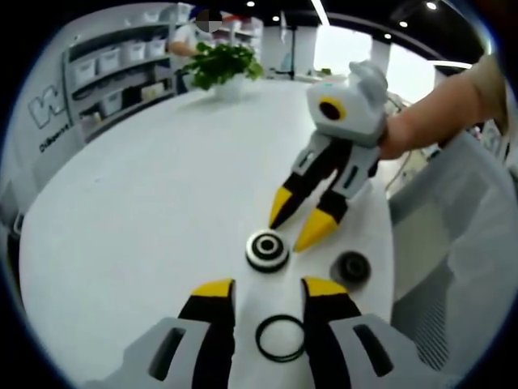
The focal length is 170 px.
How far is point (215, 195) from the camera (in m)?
0.238
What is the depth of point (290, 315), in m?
0.129
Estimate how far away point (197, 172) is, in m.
0.278
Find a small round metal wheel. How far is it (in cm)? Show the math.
Position in the image: (267, 249)
Edges: (245, 251), (288, 251)
Span in pixels = 288 - 245 = 43 px
Actual span ≈ 4.1 cm
Depth = focal length · actual span / span in pixels = 170 · 4.1 / 43 = 16.2 cm
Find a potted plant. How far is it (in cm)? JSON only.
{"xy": [222, 66], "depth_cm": 53.7}
